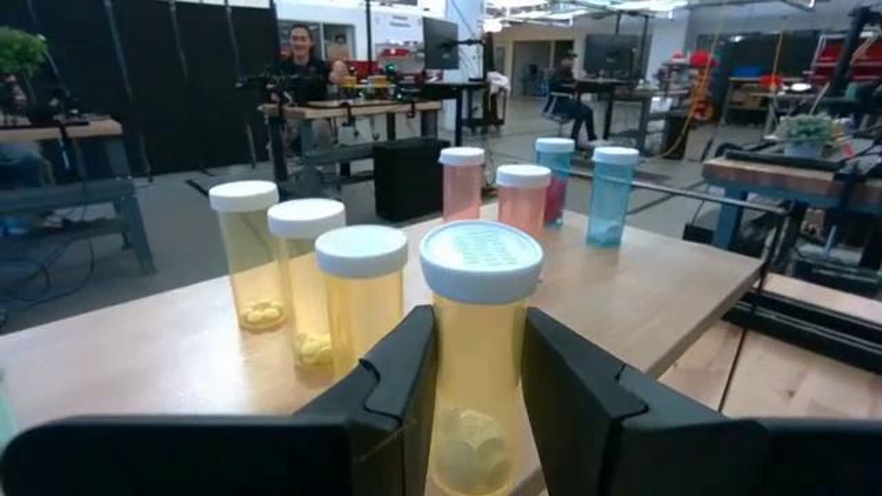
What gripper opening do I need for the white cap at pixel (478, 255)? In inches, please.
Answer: around 0.9 in
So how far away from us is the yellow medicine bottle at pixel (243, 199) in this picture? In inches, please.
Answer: around 6.8 in
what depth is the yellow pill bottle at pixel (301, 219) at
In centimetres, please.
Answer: around 14.5 cm
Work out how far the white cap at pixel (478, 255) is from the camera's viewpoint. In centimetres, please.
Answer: around 8.9 cm
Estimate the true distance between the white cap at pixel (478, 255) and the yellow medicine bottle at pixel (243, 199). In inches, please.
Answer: around 4.8 in
